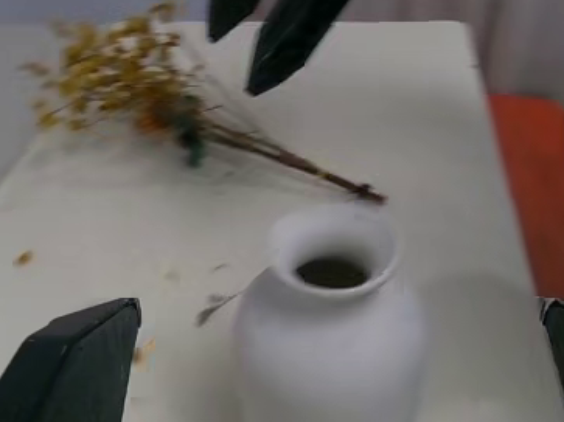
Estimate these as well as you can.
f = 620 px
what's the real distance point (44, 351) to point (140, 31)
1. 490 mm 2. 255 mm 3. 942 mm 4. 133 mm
1

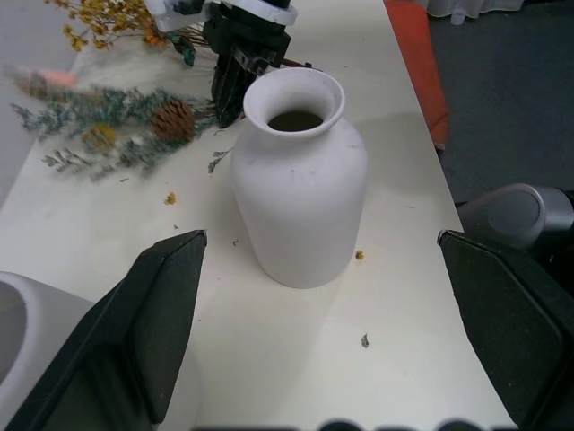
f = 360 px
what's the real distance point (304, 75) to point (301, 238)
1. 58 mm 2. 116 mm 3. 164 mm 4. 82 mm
4

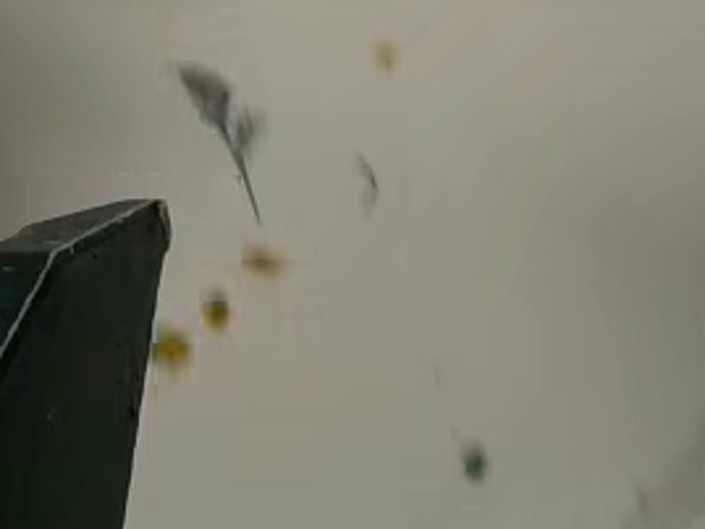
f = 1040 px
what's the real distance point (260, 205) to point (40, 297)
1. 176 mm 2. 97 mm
1

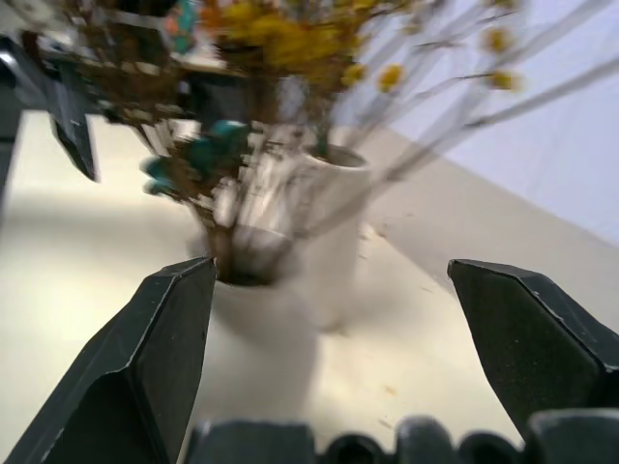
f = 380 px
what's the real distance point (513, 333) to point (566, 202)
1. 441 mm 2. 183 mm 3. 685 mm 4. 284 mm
3

